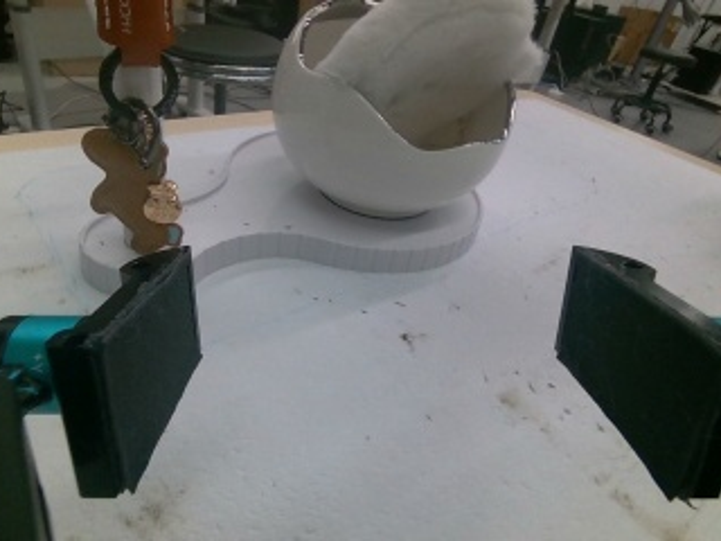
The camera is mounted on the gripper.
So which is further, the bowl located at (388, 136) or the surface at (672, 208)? the surface at (672, 208)
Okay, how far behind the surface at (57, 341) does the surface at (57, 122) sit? approximately 162.7 cm
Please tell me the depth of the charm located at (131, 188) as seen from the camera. approximately 20.6 cm
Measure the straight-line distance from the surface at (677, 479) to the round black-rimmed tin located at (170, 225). round black-rimmed tin not found
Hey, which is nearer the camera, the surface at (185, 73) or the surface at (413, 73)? the surface at (413, 73)
